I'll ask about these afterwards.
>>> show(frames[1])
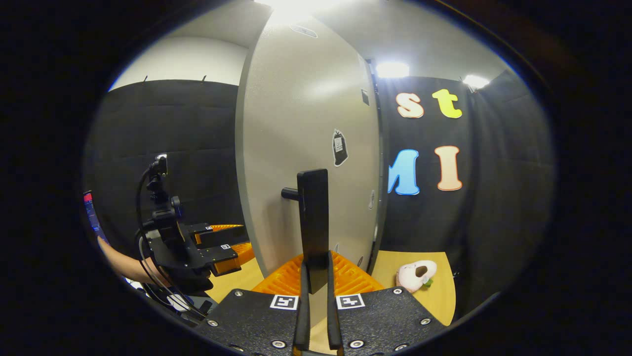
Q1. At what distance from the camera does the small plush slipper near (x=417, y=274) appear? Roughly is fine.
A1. 42 centimeters

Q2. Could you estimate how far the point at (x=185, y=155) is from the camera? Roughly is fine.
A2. 101 centimeters

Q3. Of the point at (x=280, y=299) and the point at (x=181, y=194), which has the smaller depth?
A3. the point at (x=280, y=299)

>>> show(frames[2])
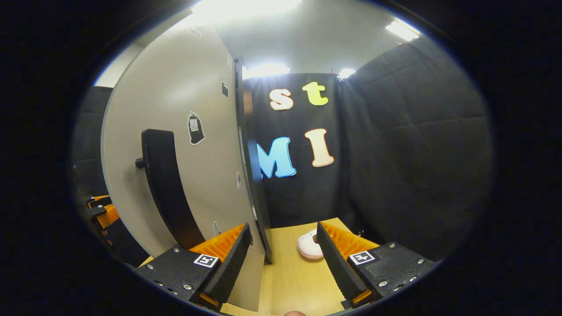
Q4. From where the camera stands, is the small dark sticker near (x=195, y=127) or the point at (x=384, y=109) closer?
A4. the small dark sticker near (x=195, y=127)

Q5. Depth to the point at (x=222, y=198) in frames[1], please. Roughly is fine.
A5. 109 centimeters

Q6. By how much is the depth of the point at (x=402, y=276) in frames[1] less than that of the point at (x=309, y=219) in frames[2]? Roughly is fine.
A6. 49 centimeters

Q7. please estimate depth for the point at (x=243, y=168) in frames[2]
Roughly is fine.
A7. 39 centimeters

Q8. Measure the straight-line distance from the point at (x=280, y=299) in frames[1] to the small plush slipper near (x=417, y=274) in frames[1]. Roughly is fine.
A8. 64 centimeters

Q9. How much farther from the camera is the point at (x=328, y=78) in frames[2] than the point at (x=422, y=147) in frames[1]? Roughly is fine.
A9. 33 centimeters

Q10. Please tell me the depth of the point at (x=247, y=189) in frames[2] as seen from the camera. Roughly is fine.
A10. 40 centimeters

